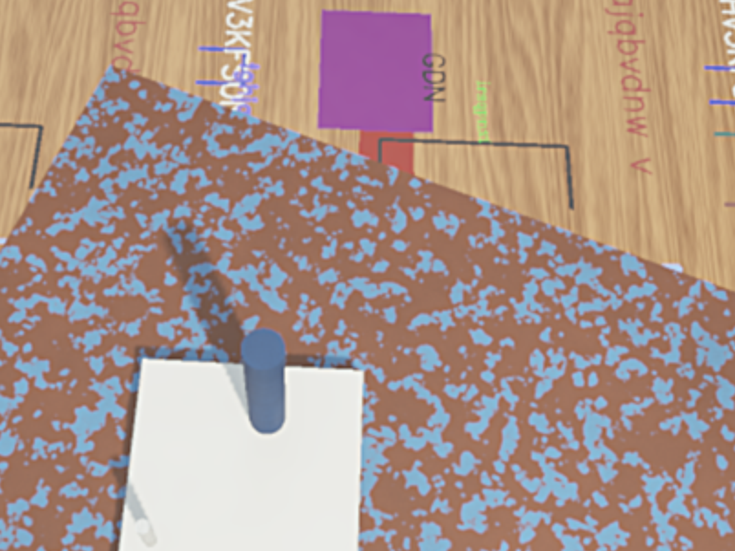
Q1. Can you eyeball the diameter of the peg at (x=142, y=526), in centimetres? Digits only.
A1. 0.4

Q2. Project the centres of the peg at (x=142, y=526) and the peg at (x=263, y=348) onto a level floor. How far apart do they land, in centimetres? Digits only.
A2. 5.3

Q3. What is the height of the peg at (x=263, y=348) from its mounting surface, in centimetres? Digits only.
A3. 6.4

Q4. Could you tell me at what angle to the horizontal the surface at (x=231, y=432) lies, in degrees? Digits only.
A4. 0

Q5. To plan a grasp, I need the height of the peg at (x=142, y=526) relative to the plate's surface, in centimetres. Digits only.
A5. 2.1

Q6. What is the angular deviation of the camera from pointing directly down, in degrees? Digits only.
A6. 24

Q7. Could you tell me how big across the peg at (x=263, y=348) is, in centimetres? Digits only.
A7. 1.2

